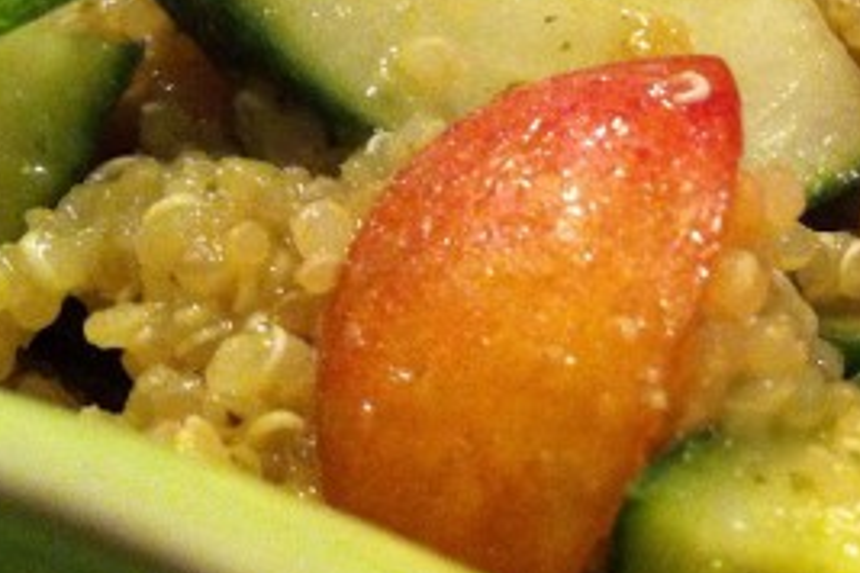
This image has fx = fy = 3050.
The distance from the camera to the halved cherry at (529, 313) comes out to 0.120m.
